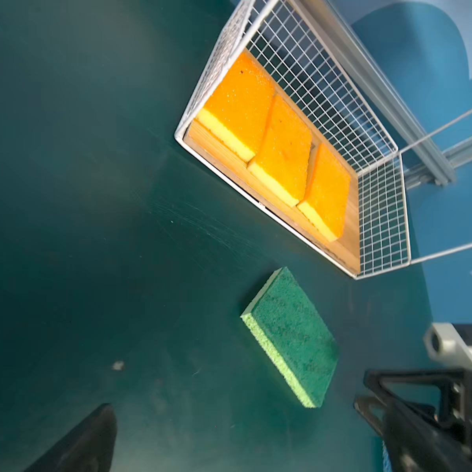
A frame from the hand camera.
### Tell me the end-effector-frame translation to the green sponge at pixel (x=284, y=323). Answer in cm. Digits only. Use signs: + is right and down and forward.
(+3.1, +8.1, +12.7)

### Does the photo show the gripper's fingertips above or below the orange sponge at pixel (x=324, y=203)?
below

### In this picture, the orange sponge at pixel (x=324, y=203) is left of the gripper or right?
right

